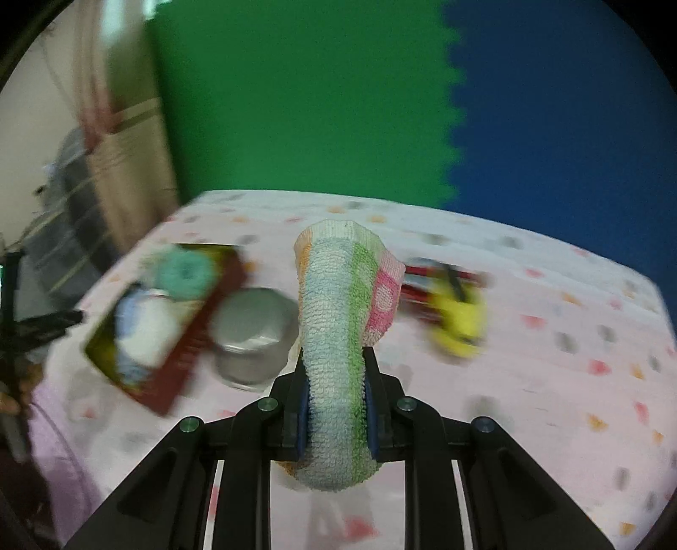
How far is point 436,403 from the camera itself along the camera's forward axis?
0.209 meters

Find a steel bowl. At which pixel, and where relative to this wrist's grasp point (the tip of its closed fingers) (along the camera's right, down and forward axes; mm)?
[254, 334], offset (-79, 9, 108)

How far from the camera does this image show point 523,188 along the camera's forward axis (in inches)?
13.66

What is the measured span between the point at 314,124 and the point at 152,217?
0.508m

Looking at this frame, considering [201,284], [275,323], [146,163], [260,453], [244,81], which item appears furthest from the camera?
[146,163]

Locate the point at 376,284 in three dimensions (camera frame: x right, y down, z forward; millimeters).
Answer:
(19, -1, 124)

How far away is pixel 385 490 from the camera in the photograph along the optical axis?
6.22 inches

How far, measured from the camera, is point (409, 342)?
26.0 centimetres

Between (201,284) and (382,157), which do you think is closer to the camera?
(201,284)

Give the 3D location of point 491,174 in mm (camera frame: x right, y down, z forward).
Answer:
(270, -196, 366)

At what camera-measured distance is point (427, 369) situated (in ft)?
0.771

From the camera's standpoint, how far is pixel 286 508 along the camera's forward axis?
0.491 feet

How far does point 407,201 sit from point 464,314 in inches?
12.69

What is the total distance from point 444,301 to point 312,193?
15.98 inches

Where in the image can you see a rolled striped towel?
(339, 339)

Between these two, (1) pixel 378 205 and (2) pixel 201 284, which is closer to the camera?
(2) pixel 201 284

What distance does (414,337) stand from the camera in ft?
0.864

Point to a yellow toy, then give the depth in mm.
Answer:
(457, 317), 218 mm

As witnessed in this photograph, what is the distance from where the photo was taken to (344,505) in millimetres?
151

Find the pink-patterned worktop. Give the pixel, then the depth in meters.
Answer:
[529,381], 0.202 meters

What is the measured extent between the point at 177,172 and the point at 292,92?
53.7 cm
